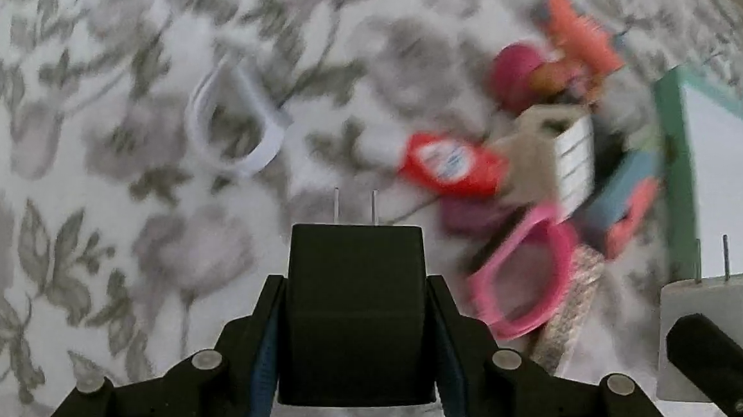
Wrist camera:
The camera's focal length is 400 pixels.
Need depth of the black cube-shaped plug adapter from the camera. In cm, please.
9.6
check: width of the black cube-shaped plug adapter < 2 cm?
No
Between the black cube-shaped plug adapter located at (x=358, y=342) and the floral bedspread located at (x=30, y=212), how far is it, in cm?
21.4
